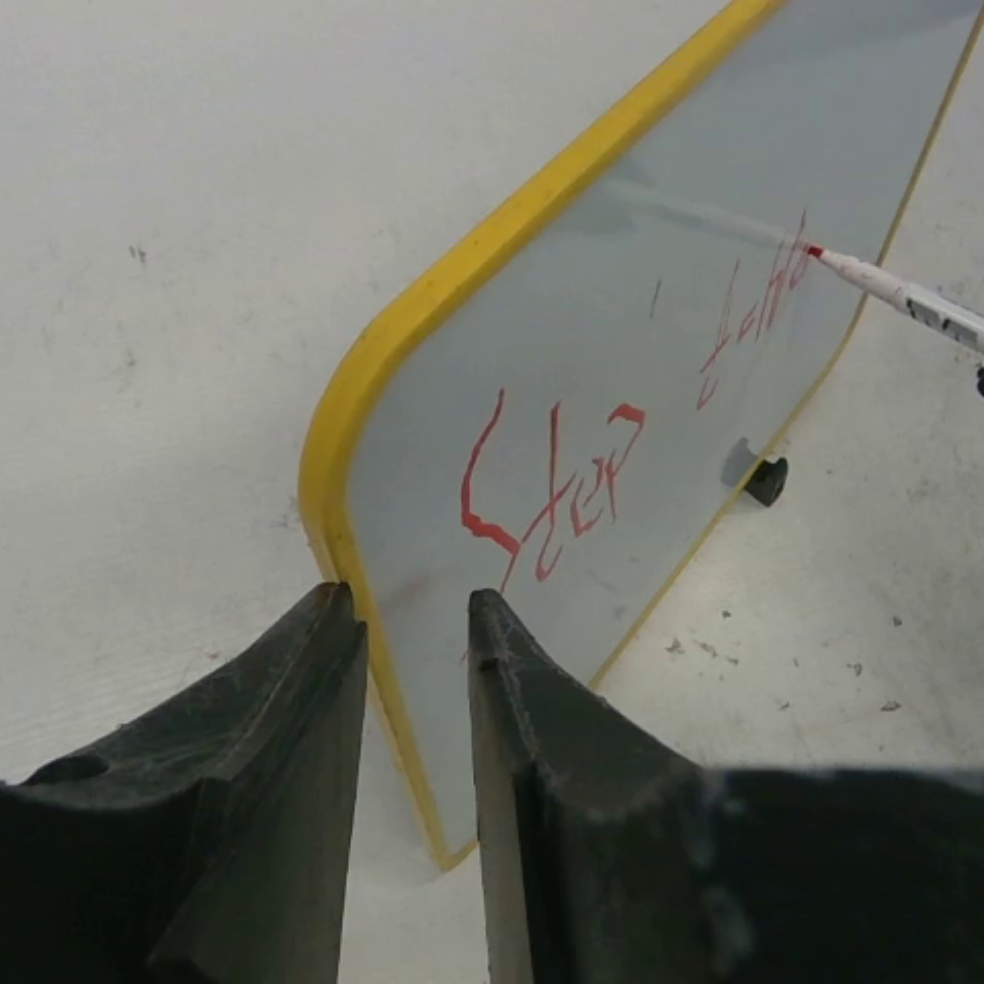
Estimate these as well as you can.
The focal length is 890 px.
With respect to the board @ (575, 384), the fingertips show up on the left side of the frame.
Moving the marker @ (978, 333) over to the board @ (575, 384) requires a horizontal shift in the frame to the left.
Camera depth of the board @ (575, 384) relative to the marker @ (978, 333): closer.
